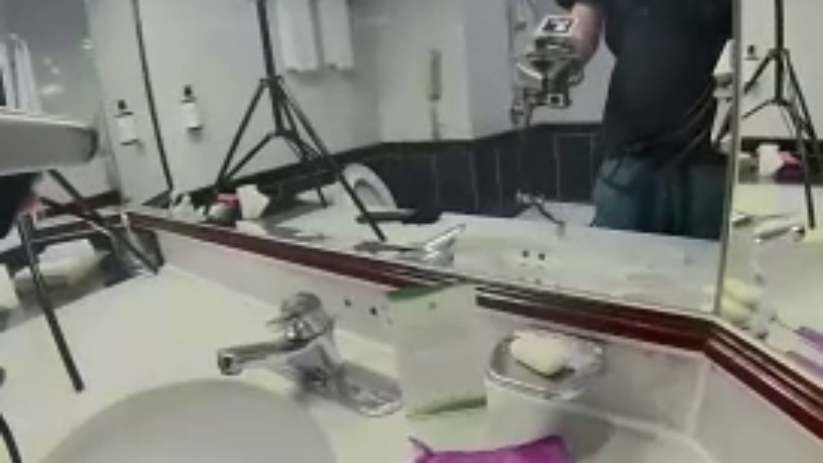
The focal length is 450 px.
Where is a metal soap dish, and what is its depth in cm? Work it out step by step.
Position in the image: (582, 355)
Endpoints: (495, 350), (598, 376)
Apparent size = √((598 − 495)² + (376 − 350)²) = 106 px
Physical size ≈ 10.4 cm
Depth = focal length × physical size ÷ apparent size = 450 × 10.4 ÷ 106 = 44.2 cm
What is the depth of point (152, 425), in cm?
54.0
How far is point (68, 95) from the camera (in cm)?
121.1
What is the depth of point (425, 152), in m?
2.290
